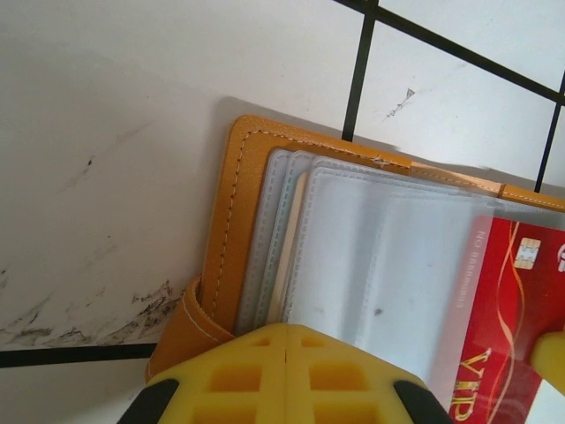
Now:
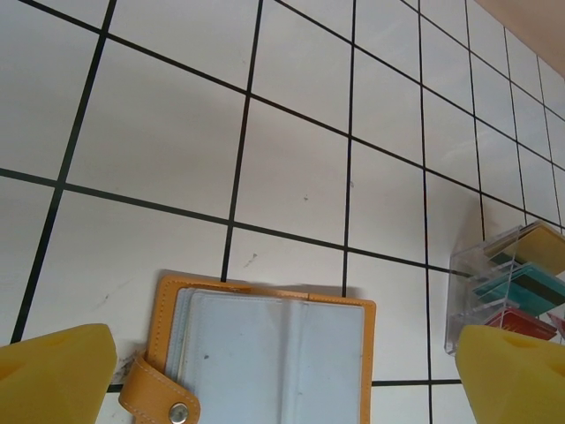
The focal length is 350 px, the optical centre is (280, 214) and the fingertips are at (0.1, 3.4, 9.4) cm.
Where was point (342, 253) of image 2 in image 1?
[552, 108]
